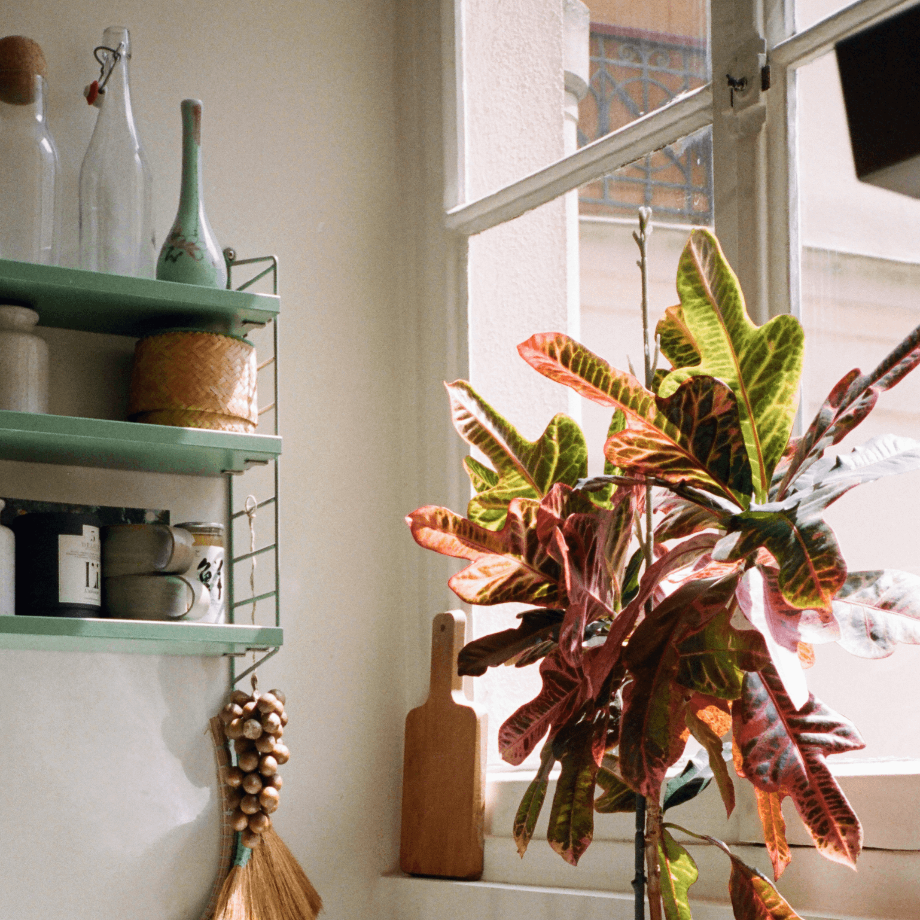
foreground pick, the spot at pixel [881, 629] vs the spot at pixel [402, 148]	spot at pixel [881, 629]
the clear glass bottle at [116, 173] distance from viewpoint (m)	2.69
the spot at pixel [705, 133] camera range (m)	2.53
the spot at pixel [595, 71] range from camera (m)	2.72
dist the spot at pixel [402, 148] to the clear glass bottle at [116, 173] (m)	0.48
3D dist the spot at pixel [705, 133] to the spot at pixel [595, 71] (m)	0.25
